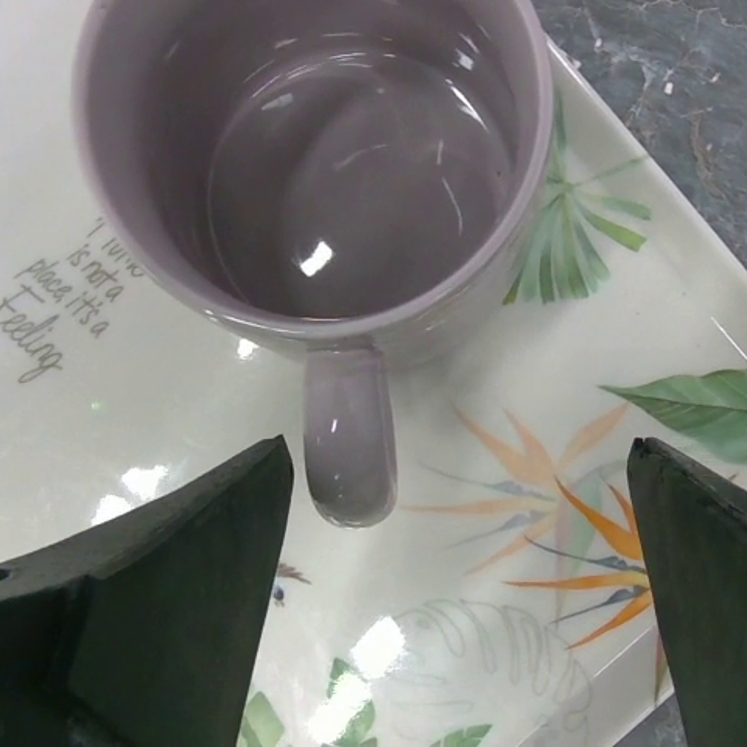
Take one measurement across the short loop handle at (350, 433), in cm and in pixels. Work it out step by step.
Actual span ≈ 1.8 cm
Endpoints: (304, 433), (392, 433)
Span in pixels = 392 − 304 = 88 px
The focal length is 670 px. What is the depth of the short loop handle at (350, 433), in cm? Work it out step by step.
Depth = focal length × actual span ÷ span in pixels = 670 × 1.8 ÷ 88 = 13.7 cm
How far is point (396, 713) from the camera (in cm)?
21.3
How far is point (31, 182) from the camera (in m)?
0.208
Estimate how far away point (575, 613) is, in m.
0.215
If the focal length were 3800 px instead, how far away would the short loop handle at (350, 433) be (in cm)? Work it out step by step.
Depth = focal length × actual span ÷ span in pixels = 3800 × 1.8 ÷ 88 = 77.7 cm
